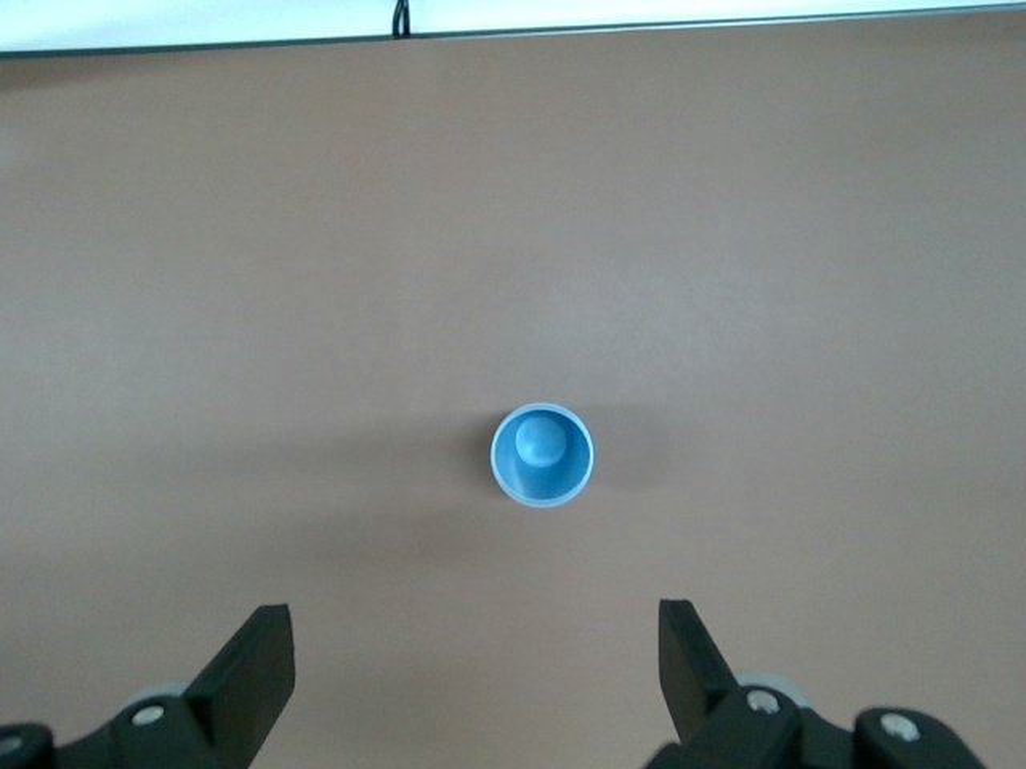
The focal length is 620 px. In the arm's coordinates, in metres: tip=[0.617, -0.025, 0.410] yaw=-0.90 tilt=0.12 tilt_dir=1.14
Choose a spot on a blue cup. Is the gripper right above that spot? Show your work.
Blue cup: at (542, 449)
Going straight down, the gripper lands at: (526, 448)
Gap right in the picture ≈ 0.014 m
Gap up in the picture ≈ -0.001 m
Picture right, in the arm's axes = (cos(yaw), sin(yaw)) = (cos(-0.90), sin(-0.90)) = (0.622, -0.783)
Picture up, in the arm's axes = (-sin(yaw), cos(yaw)) = (0.783, 0.622)
Move = gap right × picture right + gap up × picture up = 0.014 × (0.622, -0.783) + (-0.001) × (0.783, 0.622) = (0.008, -0.012) m
Goal = tip + move = (0.617, -0.025) + (0.008, -0.012) = (0.625, -0.037) m
Length of the move = √(0.008² + (-0.012)²) = 0.014 m
Lined up (within 0.02 m)? 0.014 < 0.02, so yes
